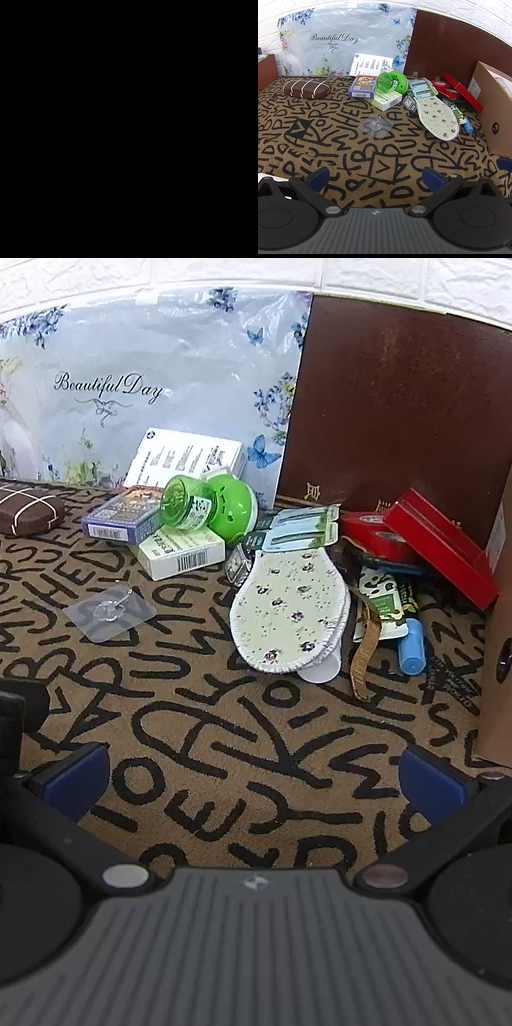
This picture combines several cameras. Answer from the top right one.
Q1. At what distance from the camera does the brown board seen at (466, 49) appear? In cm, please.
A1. Depth: 34.2 cm.

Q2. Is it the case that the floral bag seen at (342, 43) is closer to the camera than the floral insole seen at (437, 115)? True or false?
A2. false

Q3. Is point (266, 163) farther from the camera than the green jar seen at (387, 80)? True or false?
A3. false

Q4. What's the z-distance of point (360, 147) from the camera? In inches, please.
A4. Estimated at 9.5 in.

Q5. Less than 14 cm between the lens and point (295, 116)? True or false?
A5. false

